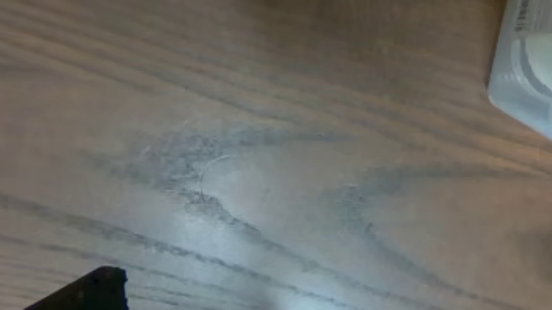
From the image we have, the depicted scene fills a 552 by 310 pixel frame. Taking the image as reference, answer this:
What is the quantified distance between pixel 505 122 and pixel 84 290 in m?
0.224

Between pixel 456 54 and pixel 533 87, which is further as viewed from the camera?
pixel 456 54

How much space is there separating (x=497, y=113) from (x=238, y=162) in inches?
5.25

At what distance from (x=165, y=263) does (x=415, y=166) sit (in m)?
0.135

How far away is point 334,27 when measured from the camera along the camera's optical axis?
0.244 m

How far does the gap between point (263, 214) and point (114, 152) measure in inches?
3.07

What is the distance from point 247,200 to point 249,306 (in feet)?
0.188

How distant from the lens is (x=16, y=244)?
0.895ft

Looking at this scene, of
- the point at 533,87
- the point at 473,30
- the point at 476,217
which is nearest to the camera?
the point at 533,87

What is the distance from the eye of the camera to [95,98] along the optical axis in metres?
0.255

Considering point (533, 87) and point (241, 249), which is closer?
point (533, 87)

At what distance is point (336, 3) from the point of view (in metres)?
0.242

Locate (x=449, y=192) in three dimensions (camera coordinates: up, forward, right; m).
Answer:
(-0.019, 0.261, 0.090)

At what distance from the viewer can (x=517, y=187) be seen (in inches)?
10.20

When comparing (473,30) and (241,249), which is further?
(241,249)

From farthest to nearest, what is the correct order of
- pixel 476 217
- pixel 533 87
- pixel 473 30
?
1. pixel 476 217
2. pixel 473 30
3. pixel 533 87

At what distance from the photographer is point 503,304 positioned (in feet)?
0.898

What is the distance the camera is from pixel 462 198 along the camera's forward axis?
26.1 cm

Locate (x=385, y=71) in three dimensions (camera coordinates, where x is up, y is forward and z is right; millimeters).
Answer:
(41, 248, 54)

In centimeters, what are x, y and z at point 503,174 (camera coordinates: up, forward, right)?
(-1.1, 25.8, 11.9)

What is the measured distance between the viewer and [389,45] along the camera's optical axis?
24.5 cm

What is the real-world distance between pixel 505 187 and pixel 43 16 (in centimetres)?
24.1

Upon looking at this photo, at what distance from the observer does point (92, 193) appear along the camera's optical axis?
266mm
